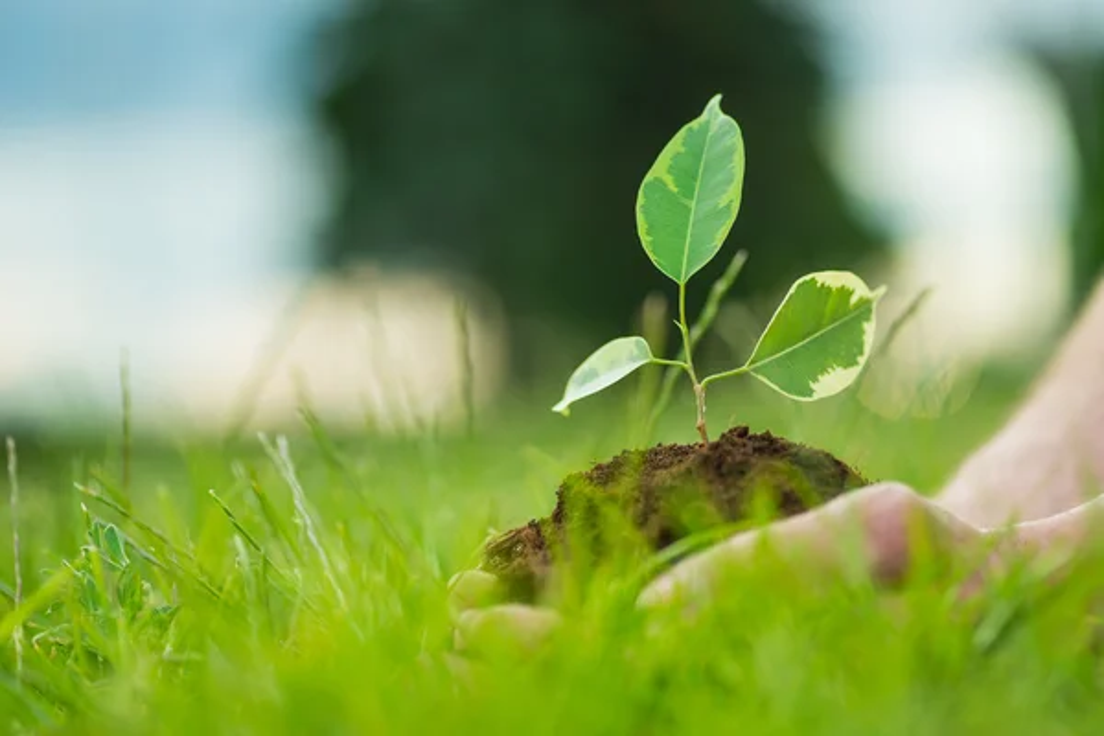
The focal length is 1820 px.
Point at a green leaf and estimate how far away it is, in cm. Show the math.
Location: (692, 194)
Edges: (667, 275), (720, 96)
Size in the image = sqrt((720 - 667)^2 + (275 - 96)^2) = 187 px
Real size: about 4.5 cm
Depth = focal length * real size / size in the image = 1820 * 4.5 / 187 = 43.8 cm
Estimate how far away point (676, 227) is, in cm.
43.9
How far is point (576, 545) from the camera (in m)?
0.421
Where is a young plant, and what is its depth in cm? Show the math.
Location: (692, 240)
Edges: (648, 170), (821, 398)
Size in the image = sqrt((821 - 648)^2 + (398 - 170)^2) = 286 px
Real size: about 6.9 cm
Depth = focal length * real size / size in the image = 1820 * 6.9 / 286 = 43.9 cm
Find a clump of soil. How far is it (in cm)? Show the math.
Location: (667, 501)
Edges: (486, 552), (839, 460)
Size in the image = sqrt((839 - 486)^2 + (552 - 460)^2) = 365 px
Real size: about 8.7 cm
Depth = focal length * real size / size in the image = 1820 * 8.7 / 365 = 43.4 cm
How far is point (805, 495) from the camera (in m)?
0.433
